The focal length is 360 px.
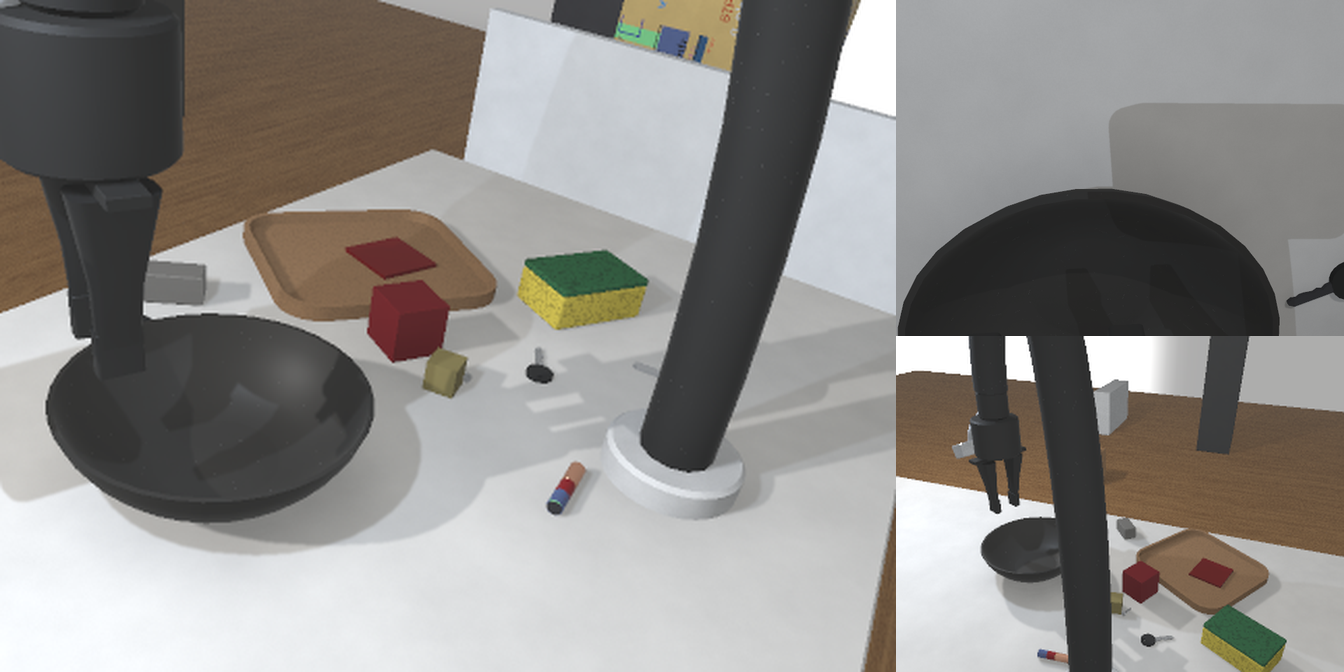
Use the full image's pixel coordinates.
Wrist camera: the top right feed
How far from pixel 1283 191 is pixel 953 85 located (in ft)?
0.579

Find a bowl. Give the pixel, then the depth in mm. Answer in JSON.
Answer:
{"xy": [1091, 273], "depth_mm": 202}

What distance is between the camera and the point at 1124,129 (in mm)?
176

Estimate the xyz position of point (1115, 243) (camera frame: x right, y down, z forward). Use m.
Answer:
(-0.003, 0.042, 0.196)

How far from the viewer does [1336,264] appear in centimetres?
22.0

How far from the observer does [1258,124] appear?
0.181 metres

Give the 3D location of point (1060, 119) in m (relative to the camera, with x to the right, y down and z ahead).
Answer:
(-0.029, -0.023, 0.171)

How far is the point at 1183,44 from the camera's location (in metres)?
0.163

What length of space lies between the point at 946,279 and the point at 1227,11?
0.576 feet

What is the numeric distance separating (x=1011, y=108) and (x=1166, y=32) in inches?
3.12

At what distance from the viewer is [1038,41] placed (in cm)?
15.7

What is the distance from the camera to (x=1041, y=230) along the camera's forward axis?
0.600ft

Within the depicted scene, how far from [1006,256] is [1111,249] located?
0.185 feet

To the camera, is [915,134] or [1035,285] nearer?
[915,134]

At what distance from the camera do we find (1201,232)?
166mm

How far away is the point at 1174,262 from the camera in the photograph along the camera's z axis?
0.652ft
